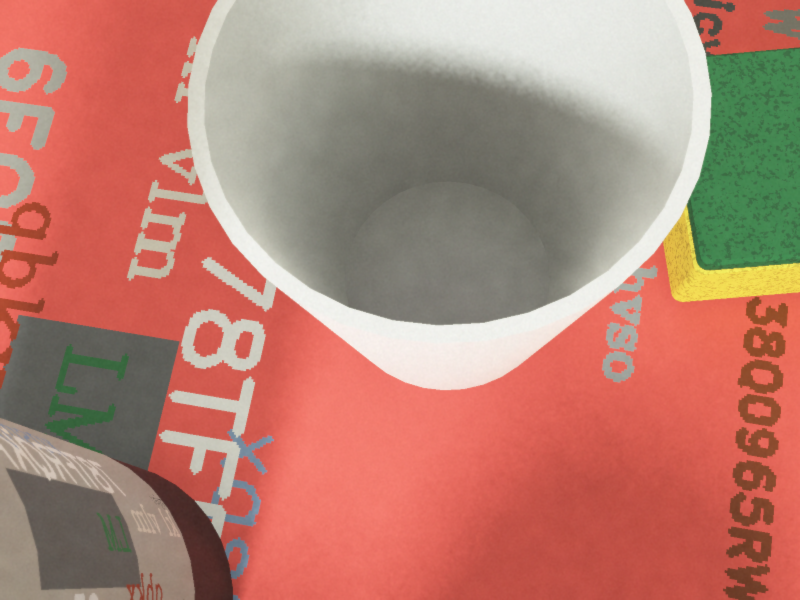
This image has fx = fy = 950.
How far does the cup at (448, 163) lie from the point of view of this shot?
approximately 26.8 centimeters
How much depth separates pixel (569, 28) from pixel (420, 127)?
approximately 5.1 centimeters
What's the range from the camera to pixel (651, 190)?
approximately 17.8 centimeters
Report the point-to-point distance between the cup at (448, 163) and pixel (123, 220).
approximately 9.8 centimeters
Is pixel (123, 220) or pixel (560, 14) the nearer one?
pixel (560, 14)
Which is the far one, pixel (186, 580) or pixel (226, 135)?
pixel (186, 580)
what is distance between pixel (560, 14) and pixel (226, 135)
approximately 7.5 centimeters
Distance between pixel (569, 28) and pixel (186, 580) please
approximately 14.5 centimeters
